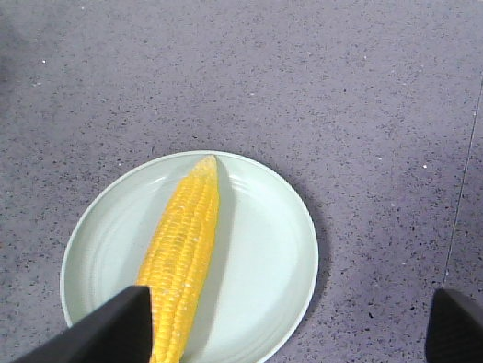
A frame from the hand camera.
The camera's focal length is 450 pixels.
Checking alignment with the bare white plate: does the arm go left or right?
=> Left
What about the corn cob, within 30 centimetres of the jaw tips?
=> Yes
Determine the axial distance between the fingertips and the bare white plate. A rough figure will do. Write numbers in words.
=> Twenty-one centimetres
